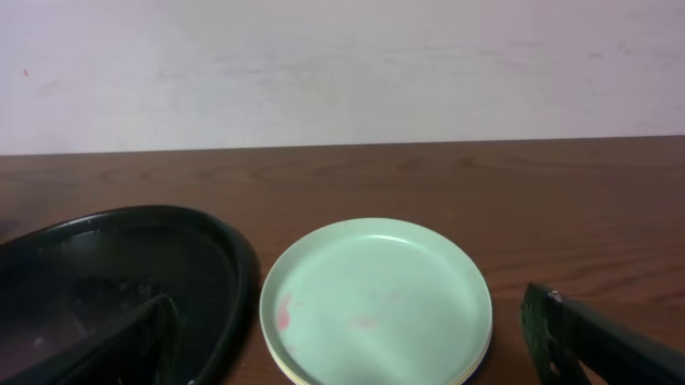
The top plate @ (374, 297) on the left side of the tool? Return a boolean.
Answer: false
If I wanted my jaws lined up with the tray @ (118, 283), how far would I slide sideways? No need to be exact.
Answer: 23 centimeters to the left
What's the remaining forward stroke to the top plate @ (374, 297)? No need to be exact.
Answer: 17 centimeters
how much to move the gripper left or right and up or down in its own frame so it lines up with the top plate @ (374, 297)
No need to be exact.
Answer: 3 centimeters to the right; 14 centimeters down
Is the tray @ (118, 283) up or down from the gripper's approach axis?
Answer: down
